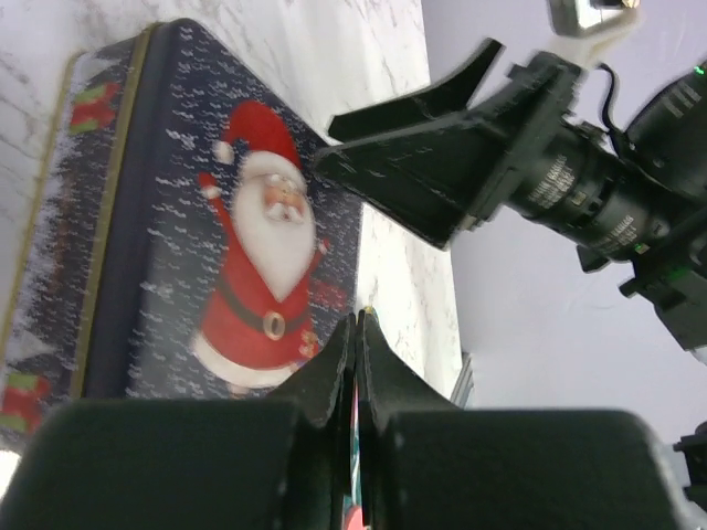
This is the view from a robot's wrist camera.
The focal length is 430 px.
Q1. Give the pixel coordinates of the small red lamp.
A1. Not in this picture.

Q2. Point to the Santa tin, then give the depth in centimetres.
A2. (199,221), 16.1 centimeters

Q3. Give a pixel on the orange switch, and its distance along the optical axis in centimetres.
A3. Not in this picture.

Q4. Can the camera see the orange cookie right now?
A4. No.

